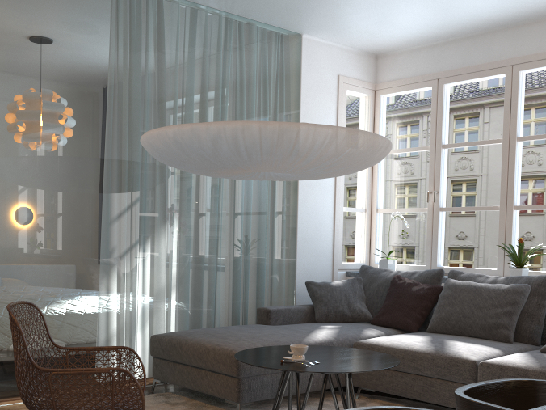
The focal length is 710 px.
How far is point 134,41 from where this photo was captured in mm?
5054

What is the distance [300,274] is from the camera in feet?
19.9

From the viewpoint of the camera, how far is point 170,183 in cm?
521

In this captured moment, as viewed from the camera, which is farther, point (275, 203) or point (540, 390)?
point (275, 203)

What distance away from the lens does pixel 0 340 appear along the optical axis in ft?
14.2

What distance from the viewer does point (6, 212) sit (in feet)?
14.4

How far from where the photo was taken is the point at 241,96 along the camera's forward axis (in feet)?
18.6

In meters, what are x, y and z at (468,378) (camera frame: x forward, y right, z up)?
(4.08, 1.14, -1.01)

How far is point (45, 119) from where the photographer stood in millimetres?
4598

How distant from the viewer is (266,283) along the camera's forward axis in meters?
5.80

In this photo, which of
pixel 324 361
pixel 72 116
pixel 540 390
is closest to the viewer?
pixel 540 390

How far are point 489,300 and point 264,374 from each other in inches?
65.5

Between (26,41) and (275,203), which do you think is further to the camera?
(275,203)

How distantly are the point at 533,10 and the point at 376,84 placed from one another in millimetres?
1644

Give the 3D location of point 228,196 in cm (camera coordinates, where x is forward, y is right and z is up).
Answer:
(557, -35, 6)

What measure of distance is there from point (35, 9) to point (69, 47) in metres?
0.29

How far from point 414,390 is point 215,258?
1884 millimetres

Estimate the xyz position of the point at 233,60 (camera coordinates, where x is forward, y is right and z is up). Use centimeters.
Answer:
(564, -31, 110)

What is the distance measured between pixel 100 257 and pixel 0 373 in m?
0.99

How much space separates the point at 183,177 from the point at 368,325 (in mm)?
1776

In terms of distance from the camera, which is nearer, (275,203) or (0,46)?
(0,46)

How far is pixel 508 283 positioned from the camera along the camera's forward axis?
4946 millimetres

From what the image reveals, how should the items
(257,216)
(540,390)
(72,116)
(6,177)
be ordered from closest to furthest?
(540,390)
(6,177)
(72,116)
(257,216)
